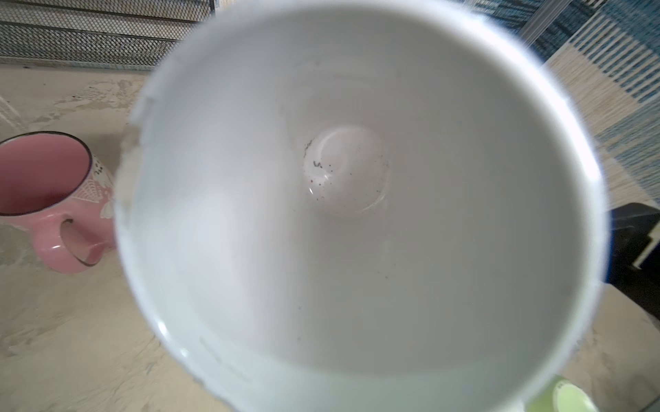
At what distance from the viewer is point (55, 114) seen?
1.208 feet

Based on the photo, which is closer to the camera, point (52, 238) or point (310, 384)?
point (310, 384)

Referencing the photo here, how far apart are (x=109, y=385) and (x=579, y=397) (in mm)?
483

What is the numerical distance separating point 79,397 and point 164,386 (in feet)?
0.249

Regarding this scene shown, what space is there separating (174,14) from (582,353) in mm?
876

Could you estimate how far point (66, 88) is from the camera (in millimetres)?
395

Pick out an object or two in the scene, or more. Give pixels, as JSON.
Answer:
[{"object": "pink mug", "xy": [43, 199]}]

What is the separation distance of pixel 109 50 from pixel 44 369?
0.380m

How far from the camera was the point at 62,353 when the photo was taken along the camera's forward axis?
24.4 cm

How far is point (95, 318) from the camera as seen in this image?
0.263 metres

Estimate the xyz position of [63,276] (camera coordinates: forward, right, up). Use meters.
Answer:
(0.274, -0.301, -0.087)

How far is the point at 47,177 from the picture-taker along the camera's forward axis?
0.826 feet

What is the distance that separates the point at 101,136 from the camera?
1.207 ft

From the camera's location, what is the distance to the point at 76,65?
0.416 meters

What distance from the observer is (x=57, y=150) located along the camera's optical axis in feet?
0.781

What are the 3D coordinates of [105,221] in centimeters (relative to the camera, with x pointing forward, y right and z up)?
(25.7, -23.5, -2.3)

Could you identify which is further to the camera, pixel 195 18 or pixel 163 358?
pixel 195 18

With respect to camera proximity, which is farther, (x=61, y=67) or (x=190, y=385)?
(x=61, y=67)
